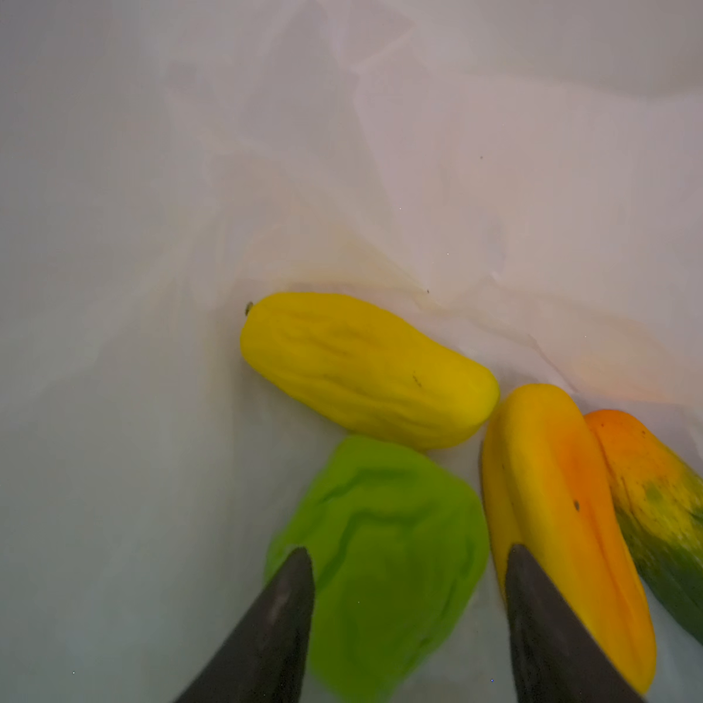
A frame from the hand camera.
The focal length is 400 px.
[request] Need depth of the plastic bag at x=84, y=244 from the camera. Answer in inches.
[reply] Somewhere near 8.7 in.
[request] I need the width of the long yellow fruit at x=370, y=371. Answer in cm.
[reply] Close to 5.6 cm.
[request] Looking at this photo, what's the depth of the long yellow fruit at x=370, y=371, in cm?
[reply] Approximately 18.0 cm.
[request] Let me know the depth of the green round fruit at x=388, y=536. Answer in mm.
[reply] Its depth is about 122 mm.
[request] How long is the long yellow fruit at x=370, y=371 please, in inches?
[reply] 4.8 in.
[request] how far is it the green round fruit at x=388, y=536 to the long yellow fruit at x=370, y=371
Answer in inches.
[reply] Approximately 2.9 in.
